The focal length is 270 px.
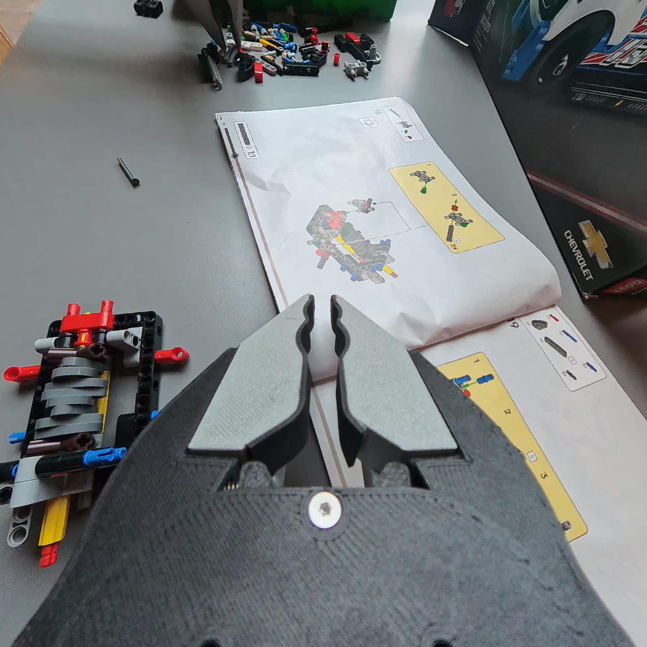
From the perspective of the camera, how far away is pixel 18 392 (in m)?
0.146

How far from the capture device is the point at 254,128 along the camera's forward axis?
25.0 centimetres

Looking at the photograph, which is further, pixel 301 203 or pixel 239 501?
pixel 301 203

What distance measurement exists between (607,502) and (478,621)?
0.176 meters

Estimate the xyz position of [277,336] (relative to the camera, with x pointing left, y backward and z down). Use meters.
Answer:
(0.017, -0.102, 0.005)

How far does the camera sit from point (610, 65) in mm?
193

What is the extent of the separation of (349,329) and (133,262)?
16.5 cm

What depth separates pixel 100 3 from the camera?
0.319 metres

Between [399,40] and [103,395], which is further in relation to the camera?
[399,40]

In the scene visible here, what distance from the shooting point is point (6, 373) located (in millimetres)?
139

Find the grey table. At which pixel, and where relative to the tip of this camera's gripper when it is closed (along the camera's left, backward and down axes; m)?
(104, 217), offset (0.158, -0.044, -0.063)

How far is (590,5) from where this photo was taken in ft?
0.682

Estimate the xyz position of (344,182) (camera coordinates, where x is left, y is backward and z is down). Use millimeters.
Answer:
(-18, -229, -119)

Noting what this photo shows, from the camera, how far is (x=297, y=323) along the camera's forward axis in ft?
0.358

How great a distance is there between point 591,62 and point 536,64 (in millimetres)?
65

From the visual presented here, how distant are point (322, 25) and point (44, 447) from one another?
1.590ft

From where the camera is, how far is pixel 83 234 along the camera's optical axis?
7.46 inches

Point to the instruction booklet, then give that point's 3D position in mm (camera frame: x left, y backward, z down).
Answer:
(350,196), at (-22, -222, -104)

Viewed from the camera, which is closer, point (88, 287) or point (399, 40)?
point (88, 287)
